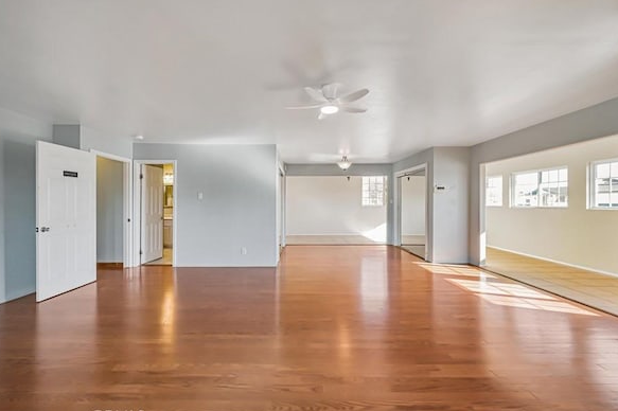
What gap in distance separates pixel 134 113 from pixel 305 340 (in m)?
3.52

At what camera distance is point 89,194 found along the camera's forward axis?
4.78m

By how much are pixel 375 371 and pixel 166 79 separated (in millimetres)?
3113

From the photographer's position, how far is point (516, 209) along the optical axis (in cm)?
816

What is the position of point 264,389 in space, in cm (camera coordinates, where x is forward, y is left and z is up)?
(222, 31, -127)

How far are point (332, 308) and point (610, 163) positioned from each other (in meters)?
5.78

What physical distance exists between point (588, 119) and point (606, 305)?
230cm

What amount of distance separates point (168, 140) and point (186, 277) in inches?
99.8

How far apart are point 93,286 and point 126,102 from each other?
9.54 ft

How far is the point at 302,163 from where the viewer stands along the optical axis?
381 inches

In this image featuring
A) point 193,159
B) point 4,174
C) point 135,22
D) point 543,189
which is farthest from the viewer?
point 543,189

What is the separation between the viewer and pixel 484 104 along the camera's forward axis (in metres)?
3.81

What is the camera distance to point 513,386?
2331 mm

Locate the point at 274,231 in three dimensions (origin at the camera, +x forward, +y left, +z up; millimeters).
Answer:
(6296, 705, -509)

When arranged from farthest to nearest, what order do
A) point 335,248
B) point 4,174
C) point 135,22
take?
point 335,248, point 4,174, point 135,22

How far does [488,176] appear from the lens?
368 inches

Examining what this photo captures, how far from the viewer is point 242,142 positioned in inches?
236

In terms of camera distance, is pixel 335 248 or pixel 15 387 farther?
pixel 335 248

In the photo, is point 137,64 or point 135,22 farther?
point 137,64

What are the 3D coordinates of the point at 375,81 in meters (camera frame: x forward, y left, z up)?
(3.03, -0.62, 1.18)

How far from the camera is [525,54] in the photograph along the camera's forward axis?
2526 mm

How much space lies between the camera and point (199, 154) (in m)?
6.22

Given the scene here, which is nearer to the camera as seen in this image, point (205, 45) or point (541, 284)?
point (205, 45)
